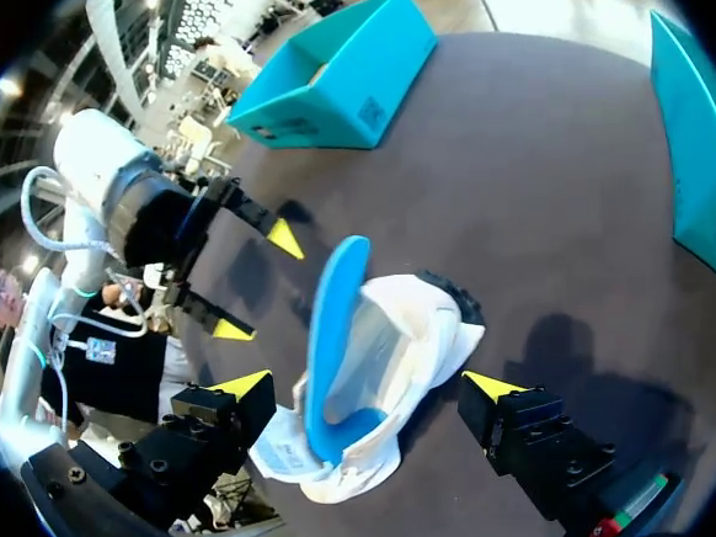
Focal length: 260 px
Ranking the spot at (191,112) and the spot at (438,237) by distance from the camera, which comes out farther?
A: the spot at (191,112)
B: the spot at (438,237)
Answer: A
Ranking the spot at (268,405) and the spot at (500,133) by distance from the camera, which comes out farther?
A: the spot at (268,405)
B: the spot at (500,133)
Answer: B
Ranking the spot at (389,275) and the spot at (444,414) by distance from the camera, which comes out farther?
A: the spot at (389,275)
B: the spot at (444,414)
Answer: A
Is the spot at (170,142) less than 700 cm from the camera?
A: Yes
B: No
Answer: A
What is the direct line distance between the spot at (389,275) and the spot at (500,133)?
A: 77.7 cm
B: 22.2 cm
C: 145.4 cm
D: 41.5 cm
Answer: B
